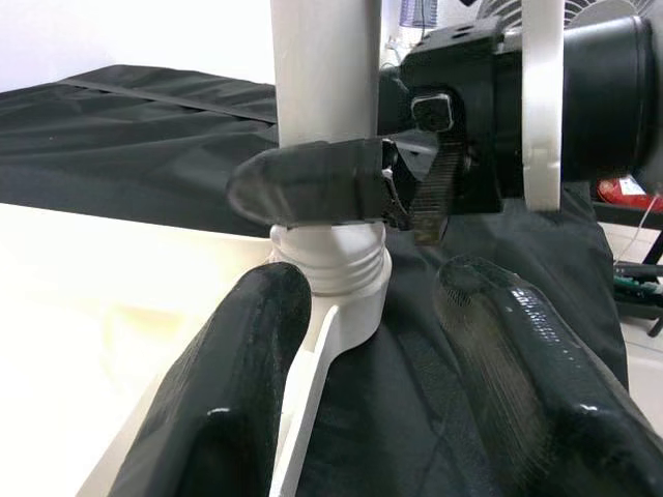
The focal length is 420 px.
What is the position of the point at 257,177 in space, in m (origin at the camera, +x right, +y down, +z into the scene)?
(-0.027, -0.024, 0.146)

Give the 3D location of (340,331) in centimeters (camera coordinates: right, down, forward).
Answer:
(0.3, 4.4, 22.2)

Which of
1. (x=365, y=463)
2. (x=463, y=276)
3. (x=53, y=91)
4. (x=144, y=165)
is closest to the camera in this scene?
(x=463, y=276)

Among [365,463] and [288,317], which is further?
[365,463]

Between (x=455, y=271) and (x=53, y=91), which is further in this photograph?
(x=53, y=91)

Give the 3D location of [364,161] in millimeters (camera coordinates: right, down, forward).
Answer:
(9, -26, 124)

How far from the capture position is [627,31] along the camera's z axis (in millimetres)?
113

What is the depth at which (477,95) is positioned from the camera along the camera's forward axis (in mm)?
122

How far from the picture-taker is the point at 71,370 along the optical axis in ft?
0.721

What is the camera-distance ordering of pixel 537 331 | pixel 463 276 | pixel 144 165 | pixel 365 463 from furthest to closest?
pixel 144 165 > pixel 365 463 > pixel 463 276 > pixel 537 331

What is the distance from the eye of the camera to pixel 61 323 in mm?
242

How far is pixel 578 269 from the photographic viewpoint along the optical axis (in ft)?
1.054

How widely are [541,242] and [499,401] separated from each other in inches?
12.52

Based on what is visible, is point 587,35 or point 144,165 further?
point 144,165

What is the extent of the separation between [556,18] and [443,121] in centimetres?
3.8

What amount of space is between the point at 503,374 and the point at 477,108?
86mm

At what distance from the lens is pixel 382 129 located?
0.182 m

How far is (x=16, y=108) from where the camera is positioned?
0.555m

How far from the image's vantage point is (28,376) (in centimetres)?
21.7

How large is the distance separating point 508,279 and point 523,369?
0.073 ft

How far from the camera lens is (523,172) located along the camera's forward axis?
121 mm

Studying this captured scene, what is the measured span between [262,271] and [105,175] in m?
0.384
